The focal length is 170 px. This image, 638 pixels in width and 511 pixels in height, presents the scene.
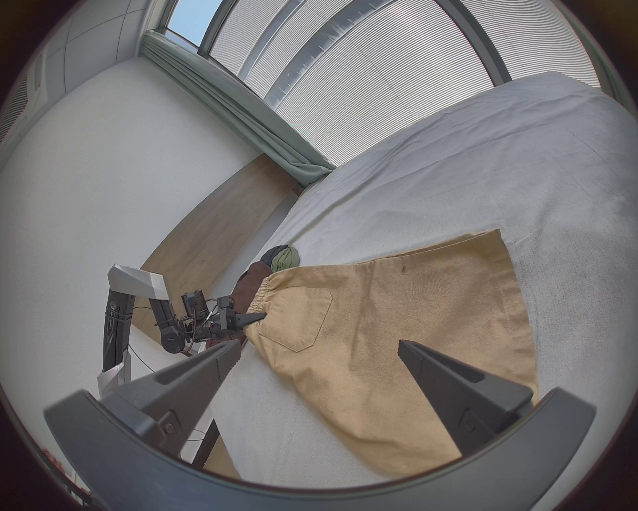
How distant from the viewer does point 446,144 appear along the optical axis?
0.369 m

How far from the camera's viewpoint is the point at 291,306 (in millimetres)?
330

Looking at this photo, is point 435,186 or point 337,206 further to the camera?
point 337,206

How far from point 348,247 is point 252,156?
4.201 ft

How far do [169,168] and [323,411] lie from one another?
139.3cm

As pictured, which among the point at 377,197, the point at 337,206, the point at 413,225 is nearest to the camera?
the point at 413,225

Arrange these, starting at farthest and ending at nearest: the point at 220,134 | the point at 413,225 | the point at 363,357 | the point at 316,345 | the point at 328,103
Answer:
the point at 220,134 > the point at 328,103 > the point at 413,225 > the point at 316,345 > the point at 363,357

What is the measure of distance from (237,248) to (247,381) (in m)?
0.837

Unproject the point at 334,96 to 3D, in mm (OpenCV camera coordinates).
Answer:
(103, -1023, 864)

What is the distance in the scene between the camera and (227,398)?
1.045 feet

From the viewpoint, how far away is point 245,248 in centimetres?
104.6

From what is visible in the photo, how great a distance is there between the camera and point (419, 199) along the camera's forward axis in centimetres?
31.5

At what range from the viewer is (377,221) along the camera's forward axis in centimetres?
37.7

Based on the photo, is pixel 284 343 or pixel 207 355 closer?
pixel 207 355

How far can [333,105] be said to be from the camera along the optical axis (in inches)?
35.91

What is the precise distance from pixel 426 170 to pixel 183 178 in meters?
1.288

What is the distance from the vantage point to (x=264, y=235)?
3.748 ft

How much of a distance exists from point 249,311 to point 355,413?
31.2cm

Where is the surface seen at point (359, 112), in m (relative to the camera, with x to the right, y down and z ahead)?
(0.266, -0.923, 0.898)

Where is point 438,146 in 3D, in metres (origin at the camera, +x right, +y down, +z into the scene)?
(0.353, -0.320, 0.390)

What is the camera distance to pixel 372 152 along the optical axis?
0.838 metres

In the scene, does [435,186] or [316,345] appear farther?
[435,186]

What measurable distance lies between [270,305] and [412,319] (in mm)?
286
